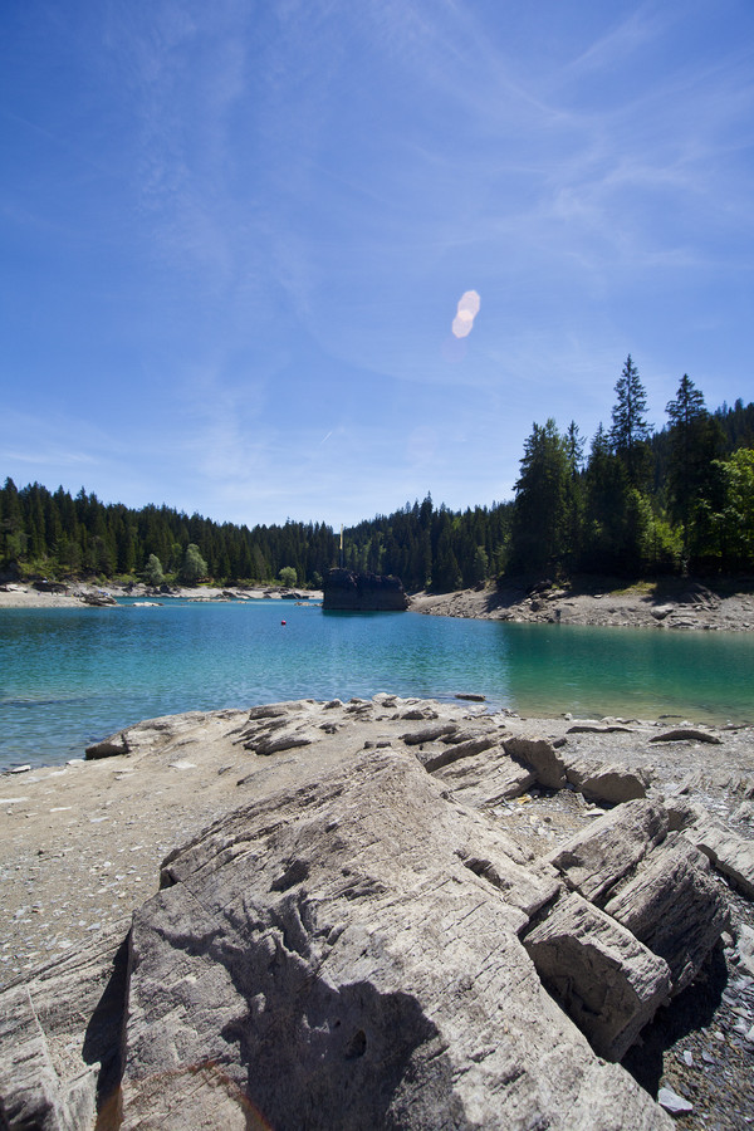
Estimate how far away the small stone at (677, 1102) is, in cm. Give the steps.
Opposite edges: (658, 1091), (691, 1112)
Physical size ≈ 30.4 cm
Apparent size = sqrt((691 - 658)^2 + (1112 - 1091)^2) = 39 px
Focal length ≈ 520 px
Distance from the camera = focal length * physical size / apparent size = 520 * 30.4 / 39 = 405.3 cm
